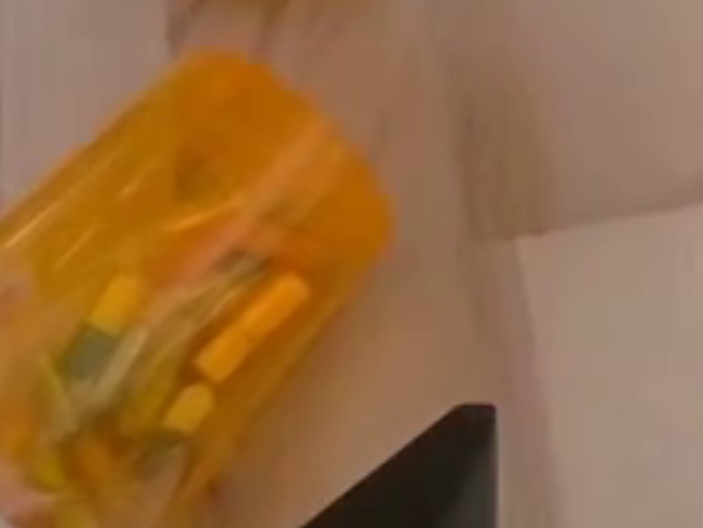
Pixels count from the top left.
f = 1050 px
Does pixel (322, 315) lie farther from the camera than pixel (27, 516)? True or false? True
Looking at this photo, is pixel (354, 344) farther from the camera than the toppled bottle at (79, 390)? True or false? True
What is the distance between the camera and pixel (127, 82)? Roughly 18.5 centimeters.
